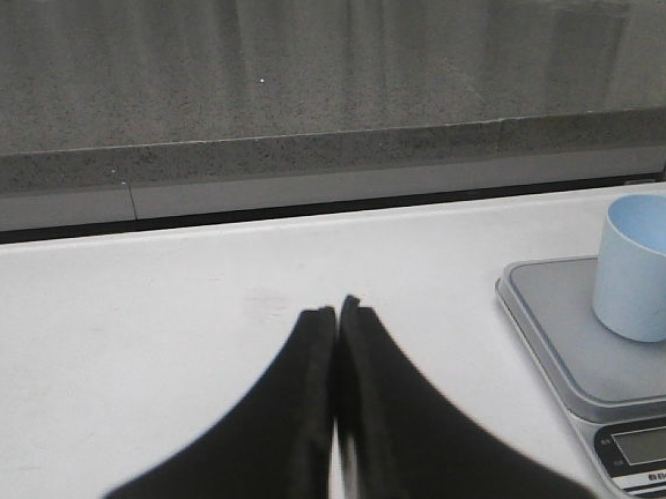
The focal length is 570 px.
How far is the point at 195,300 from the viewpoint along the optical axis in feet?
1.625

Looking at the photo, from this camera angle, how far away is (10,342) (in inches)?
18.01

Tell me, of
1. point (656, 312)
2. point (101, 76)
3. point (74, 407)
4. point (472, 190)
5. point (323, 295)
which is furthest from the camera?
point (101, 76)

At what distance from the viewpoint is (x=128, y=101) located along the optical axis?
61.1 cm

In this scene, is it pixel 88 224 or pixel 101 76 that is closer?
pixel 88 224

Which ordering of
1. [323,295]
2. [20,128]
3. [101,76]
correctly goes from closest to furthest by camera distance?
1. [323,295]
2. [20,128]
3. [101,76]

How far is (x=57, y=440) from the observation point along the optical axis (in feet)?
1.267

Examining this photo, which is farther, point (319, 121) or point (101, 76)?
point (101, 76)

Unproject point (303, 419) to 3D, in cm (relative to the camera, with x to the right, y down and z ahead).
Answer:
(-0.4, 2.3, 7.8)

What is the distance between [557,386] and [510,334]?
0.076m

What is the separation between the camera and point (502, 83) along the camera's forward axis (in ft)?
2.124

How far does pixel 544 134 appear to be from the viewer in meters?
0.586

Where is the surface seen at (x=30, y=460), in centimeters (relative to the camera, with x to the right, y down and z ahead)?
(-19.3, 13.4, 37.5)

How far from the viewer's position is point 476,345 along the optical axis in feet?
1.478

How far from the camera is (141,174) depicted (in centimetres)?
54.0

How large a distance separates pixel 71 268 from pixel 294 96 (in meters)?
0.288

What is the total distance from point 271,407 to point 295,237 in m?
0.490

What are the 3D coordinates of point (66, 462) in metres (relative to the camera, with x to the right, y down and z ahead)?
(-0.169, 0.135, 0.373)

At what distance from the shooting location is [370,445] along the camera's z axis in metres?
0.074

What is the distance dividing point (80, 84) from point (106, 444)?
0.439m

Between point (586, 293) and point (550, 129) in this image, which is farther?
point (550, 129)

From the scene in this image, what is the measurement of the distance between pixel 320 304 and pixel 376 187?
6.75 inches

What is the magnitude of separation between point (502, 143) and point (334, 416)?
1.734 feet
